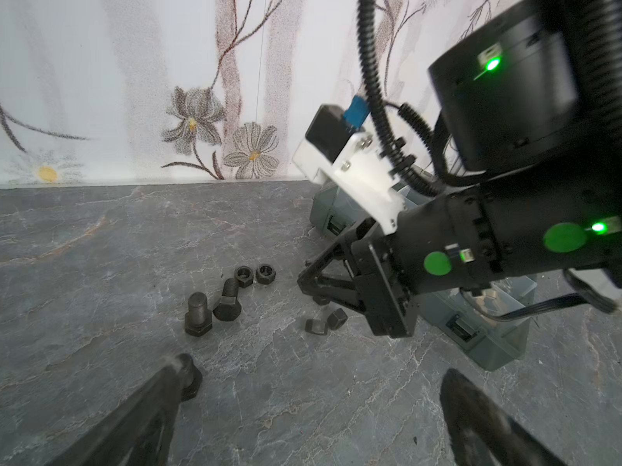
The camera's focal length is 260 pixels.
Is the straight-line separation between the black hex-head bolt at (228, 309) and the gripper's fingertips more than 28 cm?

No.

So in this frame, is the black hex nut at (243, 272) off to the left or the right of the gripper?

Left.

